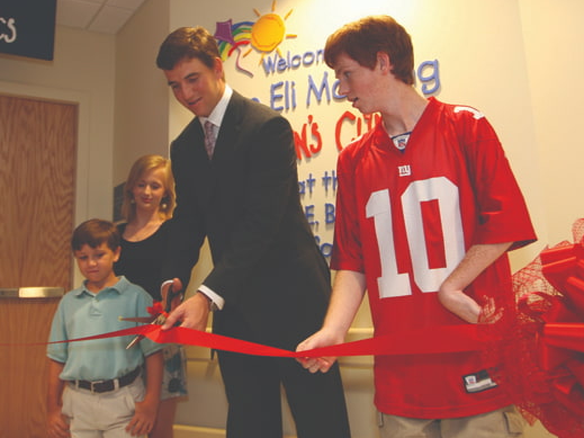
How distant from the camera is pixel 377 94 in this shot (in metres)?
1.51

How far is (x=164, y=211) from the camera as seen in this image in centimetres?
292

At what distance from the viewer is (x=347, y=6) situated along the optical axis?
8.83 feet

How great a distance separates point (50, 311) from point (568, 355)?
12.4ft

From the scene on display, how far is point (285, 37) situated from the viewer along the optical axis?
294cm

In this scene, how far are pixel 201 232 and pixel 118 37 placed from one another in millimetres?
2811

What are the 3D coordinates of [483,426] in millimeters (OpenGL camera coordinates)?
(419, -454, -1281)

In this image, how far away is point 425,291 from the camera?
139 cm

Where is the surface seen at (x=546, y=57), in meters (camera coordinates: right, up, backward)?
(0.94, 0.59, -2.16)

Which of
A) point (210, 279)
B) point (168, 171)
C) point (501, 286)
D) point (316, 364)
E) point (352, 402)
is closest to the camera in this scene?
point (501, 286)

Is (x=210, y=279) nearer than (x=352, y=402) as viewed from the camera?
Yes

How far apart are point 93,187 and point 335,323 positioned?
324 cm

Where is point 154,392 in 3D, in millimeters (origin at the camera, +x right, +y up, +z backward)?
(-544, -686, -2315)

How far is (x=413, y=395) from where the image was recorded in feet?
4.45

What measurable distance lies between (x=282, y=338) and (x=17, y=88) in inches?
124

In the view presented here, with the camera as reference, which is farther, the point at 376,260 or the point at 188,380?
the point at 188,380

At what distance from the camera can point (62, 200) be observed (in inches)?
164

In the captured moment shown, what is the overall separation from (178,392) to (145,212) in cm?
88

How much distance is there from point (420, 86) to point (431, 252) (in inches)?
46.6

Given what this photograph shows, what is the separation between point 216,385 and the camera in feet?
9.98

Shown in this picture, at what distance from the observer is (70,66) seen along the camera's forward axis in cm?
426

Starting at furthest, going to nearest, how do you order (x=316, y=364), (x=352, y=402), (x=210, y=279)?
(x=352, y=402) > (x=210, y=279) > (x=316, y=364)

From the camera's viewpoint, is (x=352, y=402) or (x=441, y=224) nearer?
(x=441, y=224)
